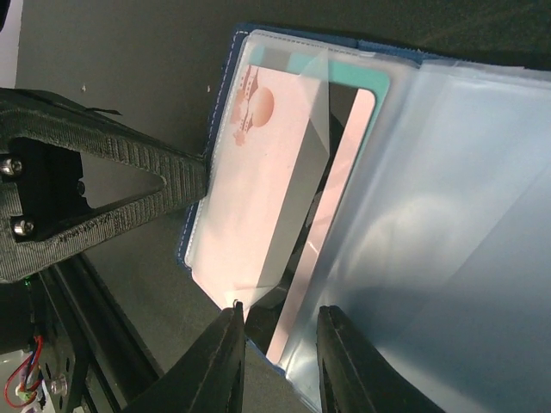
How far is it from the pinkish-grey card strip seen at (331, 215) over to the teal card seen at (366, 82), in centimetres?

3.5 centimeters

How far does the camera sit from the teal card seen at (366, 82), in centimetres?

8.3 centimeters

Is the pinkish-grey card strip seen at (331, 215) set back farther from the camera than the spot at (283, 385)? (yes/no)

No

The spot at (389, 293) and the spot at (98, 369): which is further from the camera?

The spot at (98, 369)

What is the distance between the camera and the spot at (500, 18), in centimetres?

7.3 centimeters

